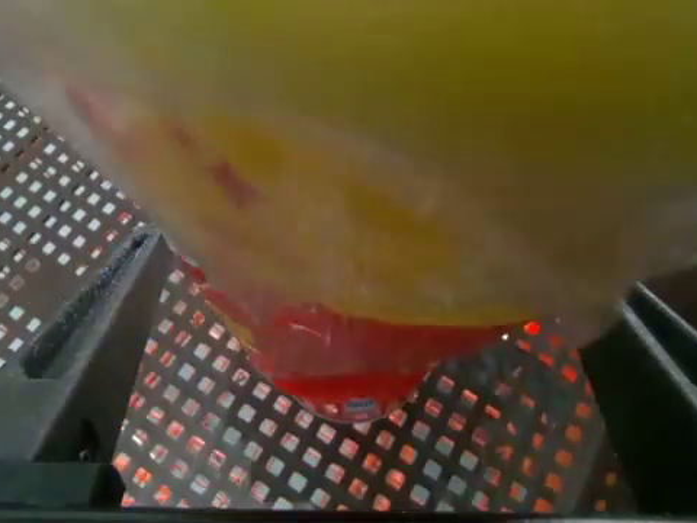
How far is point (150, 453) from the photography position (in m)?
0.194

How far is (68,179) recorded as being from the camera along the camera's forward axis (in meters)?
0.245

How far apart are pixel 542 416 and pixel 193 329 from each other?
158 millimetres

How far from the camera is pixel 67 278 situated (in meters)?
0.225

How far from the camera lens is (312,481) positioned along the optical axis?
190mm

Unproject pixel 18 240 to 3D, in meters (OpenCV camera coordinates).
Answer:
(-0.169, -0.011, 0.231)

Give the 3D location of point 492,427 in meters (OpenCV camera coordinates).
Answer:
(0.060, 0.070, 0.201)

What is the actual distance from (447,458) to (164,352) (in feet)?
0.432

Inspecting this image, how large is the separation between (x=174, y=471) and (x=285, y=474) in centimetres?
4.6

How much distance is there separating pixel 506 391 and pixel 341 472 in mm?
78

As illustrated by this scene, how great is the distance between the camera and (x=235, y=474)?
19.1 centimetres

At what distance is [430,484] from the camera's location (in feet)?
0.628

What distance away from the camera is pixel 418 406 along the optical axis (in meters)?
0.203

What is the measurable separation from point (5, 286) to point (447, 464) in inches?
8.78

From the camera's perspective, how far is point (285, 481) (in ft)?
0.624

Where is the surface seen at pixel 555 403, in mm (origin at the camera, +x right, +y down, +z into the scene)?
(88, 60, 206)

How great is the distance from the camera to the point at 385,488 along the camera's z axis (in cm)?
19.0

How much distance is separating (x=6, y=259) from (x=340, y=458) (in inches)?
7.52
